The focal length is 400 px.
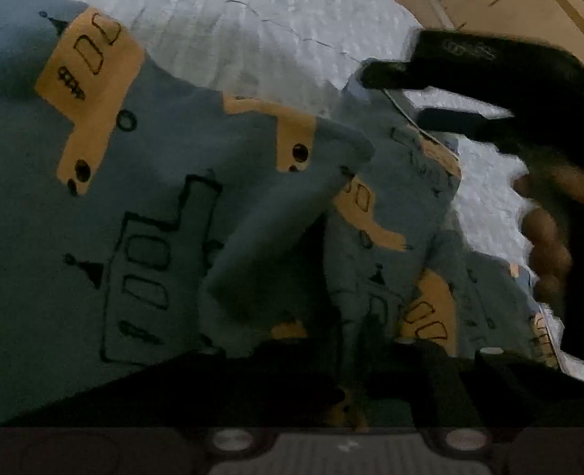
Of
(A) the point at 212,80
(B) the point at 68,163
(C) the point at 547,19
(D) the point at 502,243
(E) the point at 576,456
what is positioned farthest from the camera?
(C) the point at 547,19

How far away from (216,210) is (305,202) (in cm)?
3.3

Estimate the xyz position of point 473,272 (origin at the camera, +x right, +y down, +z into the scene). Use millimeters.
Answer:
(132, 26, 270)

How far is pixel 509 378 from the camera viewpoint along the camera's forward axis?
0.247ft

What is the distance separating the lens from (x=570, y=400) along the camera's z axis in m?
0.061

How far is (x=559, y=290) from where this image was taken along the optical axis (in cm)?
16.8

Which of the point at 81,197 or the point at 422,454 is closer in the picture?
the point at 422,454

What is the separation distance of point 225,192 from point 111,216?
4.4 centimetres

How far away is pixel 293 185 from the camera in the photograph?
0.499 feet

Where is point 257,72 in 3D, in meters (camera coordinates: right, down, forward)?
(-0.024, -0.103, 0.236)

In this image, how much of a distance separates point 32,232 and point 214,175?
7.1 cm

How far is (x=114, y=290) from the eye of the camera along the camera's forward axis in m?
0.120

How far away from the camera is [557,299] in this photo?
17.0 cm

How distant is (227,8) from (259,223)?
19.9 cm

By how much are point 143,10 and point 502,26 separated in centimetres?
119.3

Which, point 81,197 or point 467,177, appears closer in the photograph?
point 81,197

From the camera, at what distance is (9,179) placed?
103mm

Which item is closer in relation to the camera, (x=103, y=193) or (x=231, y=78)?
(x=103, y=193)

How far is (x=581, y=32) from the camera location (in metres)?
0.755

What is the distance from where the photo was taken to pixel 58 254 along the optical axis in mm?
112

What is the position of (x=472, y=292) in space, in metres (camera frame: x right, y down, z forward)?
(0.124, 0.039, 0.254)

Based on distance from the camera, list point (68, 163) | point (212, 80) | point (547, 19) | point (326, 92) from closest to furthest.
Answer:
point (68, 163)
point (212, 80)
point (326, 92)
point (547, 19)
